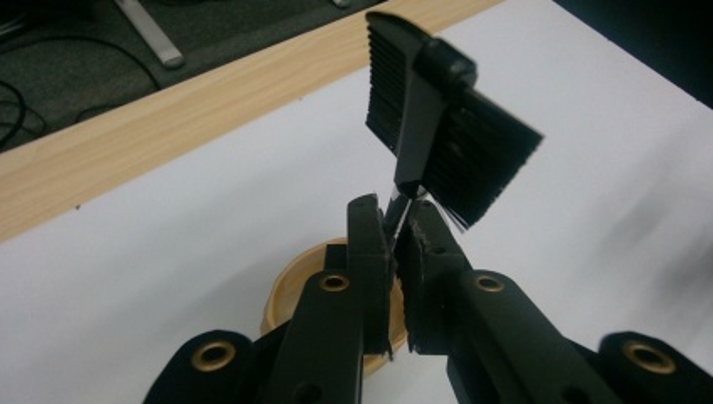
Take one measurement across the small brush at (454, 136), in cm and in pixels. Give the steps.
Actual size ≈ 4.0 cm
Endpoints: (441, 41), (467, 228)
Apparent size = √((467 - 441)² + (228 - 41)²) = 189 px
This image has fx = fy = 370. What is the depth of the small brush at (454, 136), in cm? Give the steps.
Distance = focal length × actual size / apparent size = 370 × 4.0 / 189 = 7.8 cm
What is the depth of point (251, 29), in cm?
133.2
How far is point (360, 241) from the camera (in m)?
0.09
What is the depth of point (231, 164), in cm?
30.3
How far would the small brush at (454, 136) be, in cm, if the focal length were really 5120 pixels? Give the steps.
Distance = focal length × actual size / apparent size = 5120 × 4.0 / 189 = 108.4 cm
